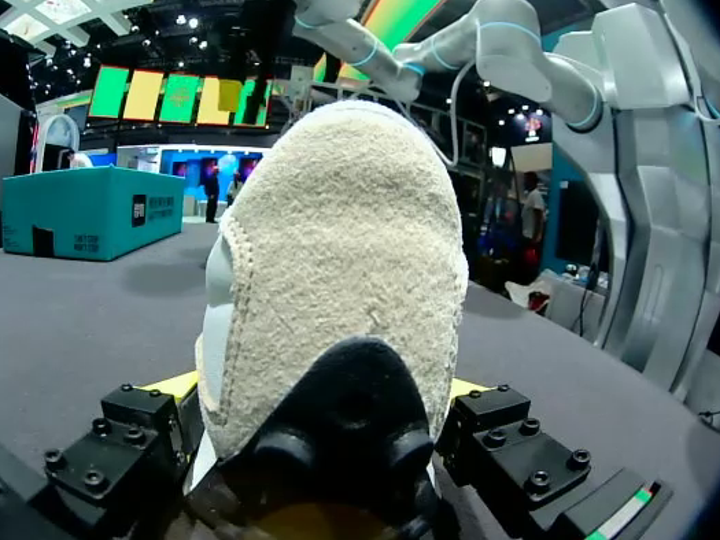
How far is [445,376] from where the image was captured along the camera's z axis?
67 millimetres

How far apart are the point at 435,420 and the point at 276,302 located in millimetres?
49

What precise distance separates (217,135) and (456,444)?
18.503 feet

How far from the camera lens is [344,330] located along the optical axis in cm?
6.1

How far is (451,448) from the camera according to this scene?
76mm

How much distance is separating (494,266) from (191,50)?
633.4 cm

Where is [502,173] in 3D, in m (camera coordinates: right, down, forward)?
(1.745, -1.149, 3.073)

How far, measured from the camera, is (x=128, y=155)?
12.473ft

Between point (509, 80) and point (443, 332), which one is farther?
point (509, 80)

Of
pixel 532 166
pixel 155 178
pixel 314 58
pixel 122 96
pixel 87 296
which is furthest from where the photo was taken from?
pixel 314 58

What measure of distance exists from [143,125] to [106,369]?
19.729ft

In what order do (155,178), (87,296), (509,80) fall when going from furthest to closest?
(155,178)
(509,80)
(87,296)

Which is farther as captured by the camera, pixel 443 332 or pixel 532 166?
pixel 532 166

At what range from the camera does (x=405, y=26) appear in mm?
3573

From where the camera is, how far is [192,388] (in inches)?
3.09

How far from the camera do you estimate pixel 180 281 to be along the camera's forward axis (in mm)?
289

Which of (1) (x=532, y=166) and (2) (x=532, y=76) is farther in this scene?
(1) (x=532, y=166)

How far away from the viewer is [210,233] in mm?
650

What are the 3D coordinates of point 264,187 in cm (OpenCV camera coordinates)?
(-2.2, -2.0, 6.3)

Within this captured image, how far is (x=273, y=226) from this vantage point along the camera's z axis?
2.47 inches

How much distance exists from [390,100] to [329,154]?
263.5 centimetres

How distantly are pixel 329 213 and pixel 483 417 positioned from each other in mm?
67

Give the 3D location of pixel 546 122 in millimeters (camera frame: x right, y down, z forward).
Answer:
(2390, -1810, 2734)
